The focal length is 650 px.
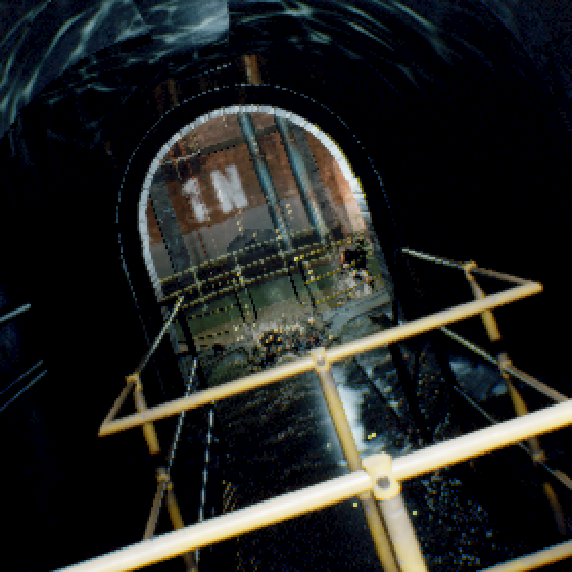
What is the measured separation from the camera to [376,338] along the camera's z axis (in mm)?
2719

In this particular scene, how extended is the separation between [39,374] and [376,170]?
5472mm

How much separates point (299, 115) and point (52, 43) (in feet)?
15.4

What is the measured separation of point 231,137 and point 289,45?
15953mm

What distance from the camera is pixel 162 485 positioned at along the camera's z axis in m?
3.36

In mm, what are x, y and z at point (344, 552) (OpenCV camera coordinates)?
(407, 2010, 5822)

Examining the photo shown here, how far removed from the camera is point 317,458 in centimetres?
768

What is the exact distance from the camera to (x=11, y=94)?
480 cm

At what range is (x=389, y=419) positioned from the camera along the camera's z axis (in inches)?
319

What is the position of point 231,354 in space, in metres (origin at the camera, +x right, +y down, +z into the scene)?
(-1.10, 1.16, 12.86)

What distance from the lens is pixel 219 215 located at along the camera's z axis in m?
23.9

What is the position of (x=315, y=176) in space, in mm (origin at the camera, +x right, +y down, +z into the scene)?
(969, -4047, 23235)

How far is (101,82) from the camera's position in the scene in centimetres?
739

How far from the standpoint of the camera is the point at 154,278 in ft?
31.3

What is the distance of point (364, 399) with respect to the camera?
8973 mm
